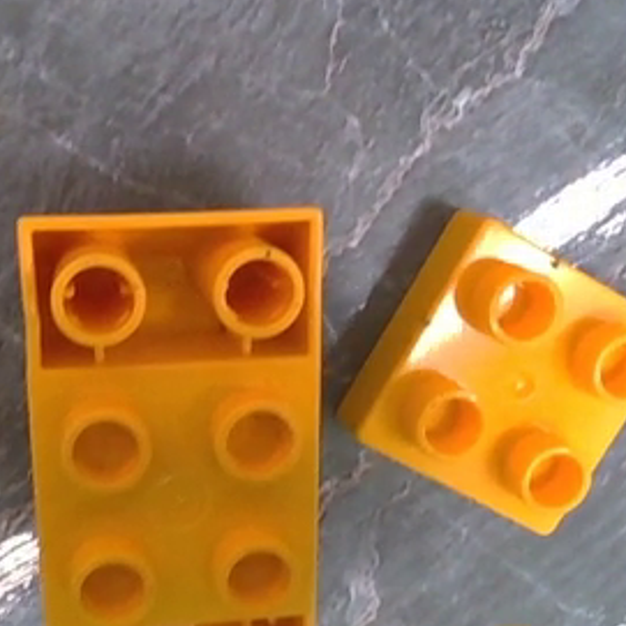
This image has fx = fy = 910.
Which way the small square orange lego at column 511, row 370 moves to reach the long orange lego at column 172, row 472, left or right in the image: left.
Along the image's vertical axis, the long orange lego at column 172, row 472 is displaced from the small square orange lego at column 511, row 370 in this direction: down.
